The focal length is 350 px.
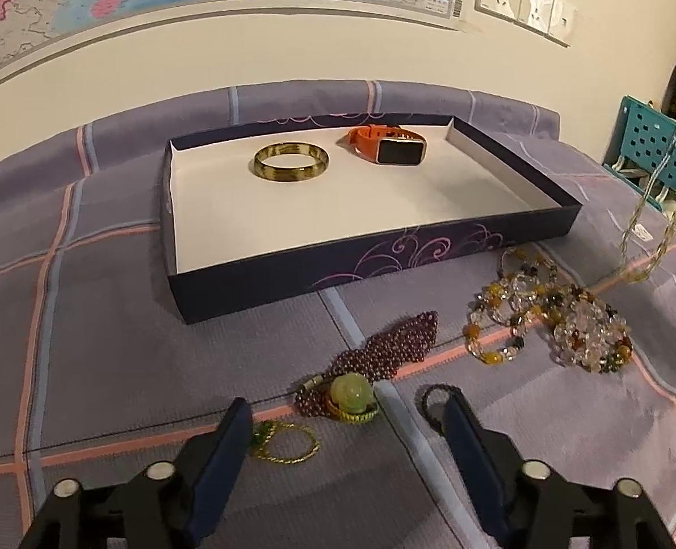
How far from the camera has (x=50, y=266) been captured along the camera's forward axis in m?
0.177

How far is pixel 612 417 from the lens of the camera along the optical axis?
5.11 inches

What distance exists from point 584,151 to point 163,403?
937 mm

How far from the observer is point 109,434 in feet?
0.363

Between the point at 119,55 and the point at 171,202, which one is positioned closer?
the point at 171,202

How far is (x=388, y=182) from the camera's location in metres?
0.271

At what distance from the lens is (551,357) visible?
0.158m

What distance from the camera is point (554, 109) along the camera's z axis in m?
0.540

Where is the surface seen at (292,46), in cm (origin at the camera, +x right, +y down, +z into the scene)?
(-5.3, -26.5, 33.7)

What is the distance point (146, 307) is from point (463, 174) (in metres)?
0.283

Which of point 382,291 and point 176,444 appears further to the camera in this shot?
point 382,291

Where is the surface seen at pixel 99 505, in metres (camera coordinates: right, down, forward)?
(-0.060, 0.054, 0.056)

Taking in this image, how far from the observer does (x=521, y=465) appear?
0.223 feet

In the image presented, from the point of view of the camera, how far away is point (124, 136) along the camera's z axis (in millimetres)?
299

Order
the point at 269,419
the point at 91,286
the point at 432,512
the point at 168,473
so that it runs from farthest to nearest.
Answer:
the point at 91,286, the point at 269,419, the point at 432,512, the point at 168,473

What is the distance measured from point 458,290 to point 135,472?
184mm

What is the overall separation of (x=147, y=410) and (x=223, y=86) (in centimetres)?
34.8

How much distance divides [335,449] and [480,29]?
555mm

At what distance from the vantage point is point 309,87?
0.365m

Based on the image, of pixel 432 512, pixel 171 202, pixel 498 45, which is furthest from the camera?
pixel 498 45

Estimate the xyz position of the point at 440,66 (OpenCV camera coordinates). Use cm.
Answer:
(14.2, -30.2, 41.7)

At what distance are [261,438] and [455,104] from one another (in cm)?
48.8

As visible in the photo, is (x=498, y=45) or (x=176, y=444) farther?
(x=498, y=45)
